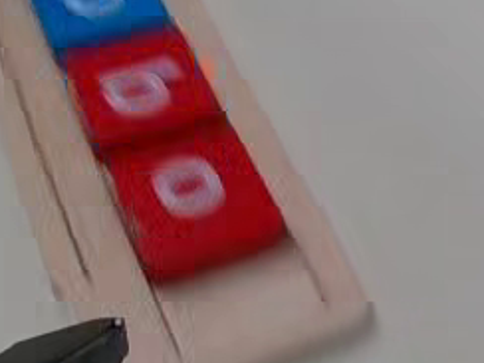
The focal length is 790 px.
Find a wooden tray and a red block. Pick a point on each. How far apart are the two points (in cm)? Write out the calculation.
Wooden tray: at (244, 318), depth ≈ 17.2 cm
Red block: at (199, 211), depth ≈ 17.9 cm
Difference in the image plane ≈ 2.6 cm
Depth difference = 17.9 − 17.2 = 0.7 cm
Distance = √(difference in the image plane² + depth difference²) = √(2.6² + 0.7²) = 2.7 cm
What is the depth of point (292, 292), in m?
0.176
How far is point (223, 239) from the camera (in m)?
0.177
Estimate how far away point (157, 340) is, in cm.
16.7
